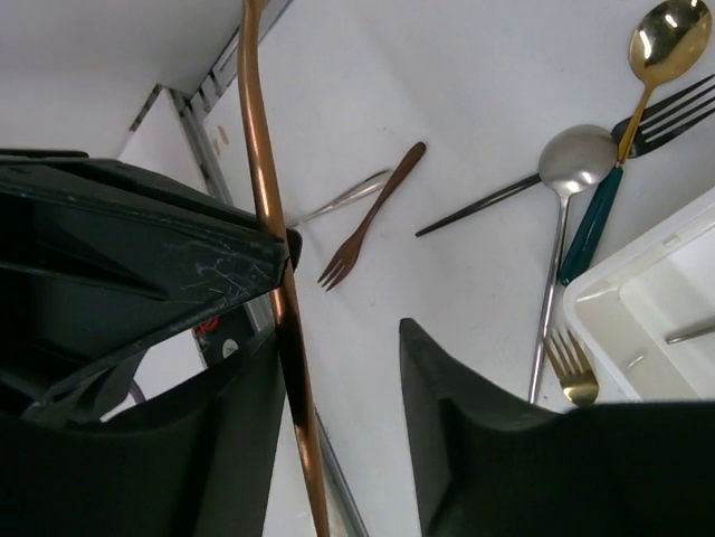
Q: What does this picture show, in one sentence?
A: It shows a close view of robot gripper parts above a white surface with loose cutlery and a white tray.
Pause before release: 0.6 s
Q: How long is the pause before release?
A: 0.6 s
Q: is the gold spoon at (x=670, y=27) behind the point at (x=341, y=200) depth-wise
(Y/N)
A: N
Q: Say which is more distant from the camera: the copper fork at (x=369, y=218) or the silver spoon at (x=575, y=151).
A: the copper fork
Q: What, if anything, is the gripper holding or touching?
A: A long copper-coloured utensil is at the tip of the black gripper-like part on the left.
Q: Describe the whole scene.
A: Forks and spoons in several colours lie scattered on a white surface, with part of a white tray at the right. A large black gripper-like part comes in from the left beside a long copper-coloured utensil. Two dark, blurry fingers show along the bottom edge.
Q: I'd like the distance from the camera to pixel (x=450, y=320). Give it in cm.
A: approximately 36.2 cm
